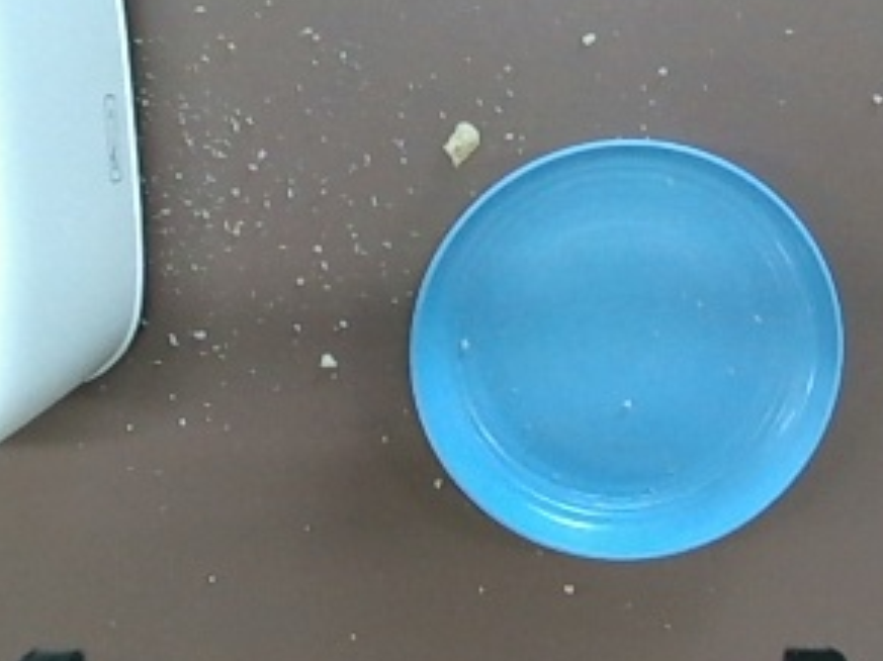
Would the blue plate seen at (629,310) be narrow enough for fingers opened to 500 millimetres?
yes

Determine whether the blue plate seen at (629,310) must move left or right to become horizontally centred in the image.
left

